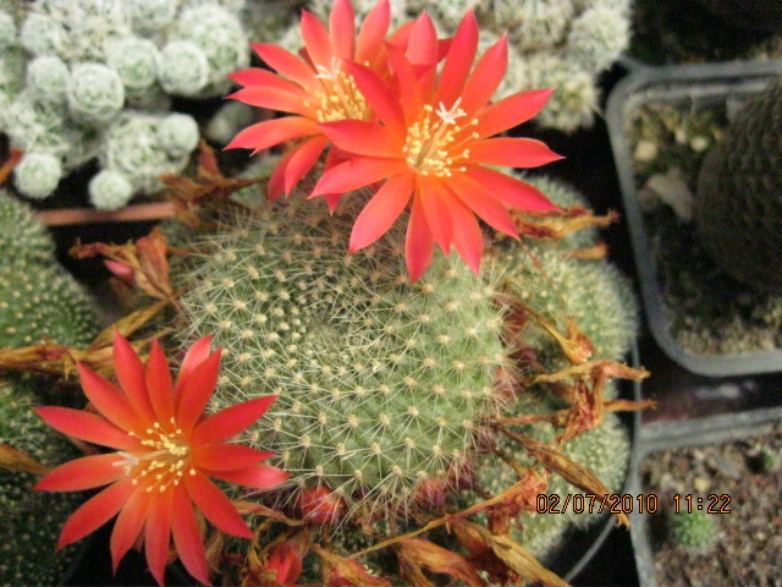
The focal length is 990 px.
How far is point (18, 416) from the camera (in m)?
0.17
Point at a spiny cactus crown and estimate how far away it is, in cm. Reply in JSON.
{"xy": [348, 349], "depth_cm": 15.7}
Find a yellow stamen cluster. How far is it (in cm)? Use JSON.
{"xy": [438, 142], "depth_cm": 15.2}
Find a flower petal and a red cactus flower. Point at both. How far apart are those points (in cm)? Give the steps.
Flower petal: pixel (86, 427), depth ≈ 14.7 cm
Red cactus flower: pixel (439, 149), depth ≈ 15.5 cm
Gap in the image plane ≈ 6.7 cm
Depth gap = 15.5 − 14.7 = 0.8 cm
Distance = √(gap in the image plane² + depth gap²) = √(6.7² + 0.8²) = 6.7 cm
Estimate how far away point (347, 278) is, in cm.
16.1
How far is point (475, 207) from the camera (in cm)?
14.8
